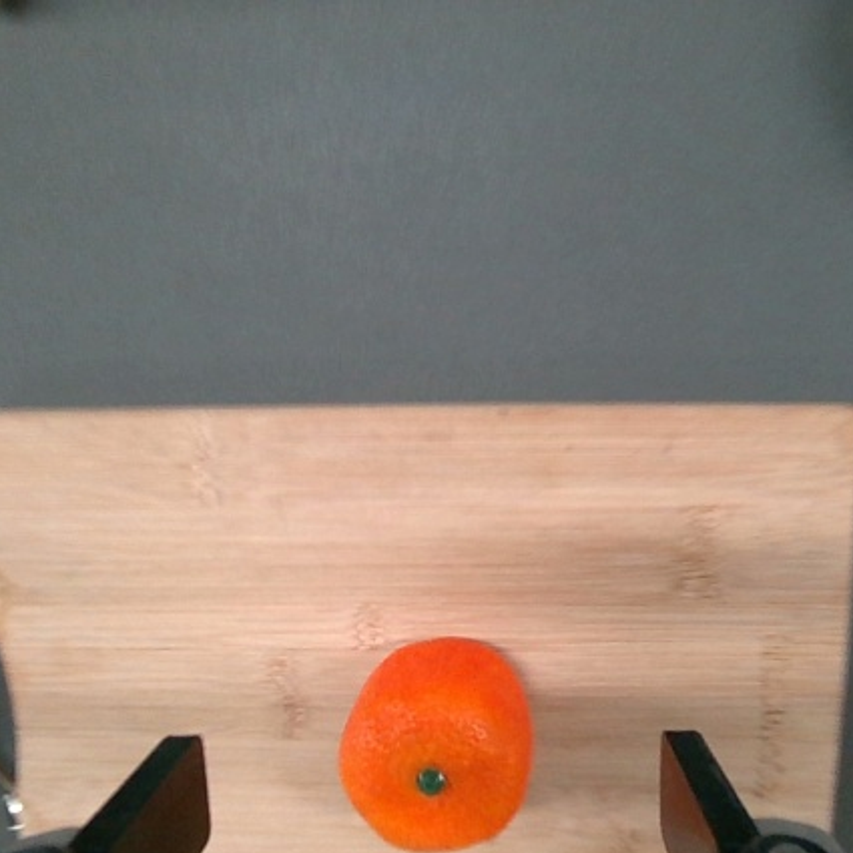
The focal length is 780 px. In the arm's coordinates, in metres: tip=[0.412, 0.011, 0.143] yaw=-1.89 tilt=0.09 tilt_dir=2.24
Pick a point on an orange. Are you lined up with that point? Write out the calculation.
Orange: pixel (436, 741)
Where the gripper would land: (475, 599)
Offset right in the picture ≈ -0.010 m
Offset up in the picture ≈ -0.031 m
Picture right, in the arm's axes = (cos(yaw), sin(yaw)) = (cos(-1.89), sin(-1.89)) = (-0.314, -0.949)
Picture up, in the arm's axes = (-sin(yaw), cos(yaw)) = (0.949, -0.314)
Move = offset right * picture right + offset up * picture up = -0.010 * (-0.314, -0.949) + (-0.031) * (0.949, -0.314) = (-0.026, 0.019) m
Goal = tip + move = (0.412, 0.011) + (-0.026, 0.019) = (0.386, 0.030) m
Distance to move = sqrt((-0.026)^2 + 0.019^2) = 0.032 m
Lined up (within 0.02 m)? 0.032 >= 0.02, so no
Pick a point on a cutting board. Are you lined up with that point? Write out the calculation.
Cutting board: pixel (209, 573)
Where the gripper would land: (475, 599)
Offset right in the picture ≈ -0.102 m
Offset up in the picture ≈ 0.012 m
Picture right, in the arm's axes = (cos(yaw), sin(yaw)) = (cos(-1.89), sin(-1.89)) = (-0.314, -0.949)
Picture up, in the arm's axes = (-sin(yaw), cos(yaw)) = (0.949, -0.314)
Move = offset right * picture right + offset up * picture up = -0.102 * (-0.314, -0.949) + 0.012 * (0.949, -0.314) = (0.043, 0.093) m
Goal = tip + move = (0.412, 0.011) + (0.043, 0.093) = (0.455, 0.104) m
Distance to move = sqrt(0.043^2 + 0.093^2) = 0.102 m
Lined up (within 0.02 m)? 0.102 >= 0.02, so no
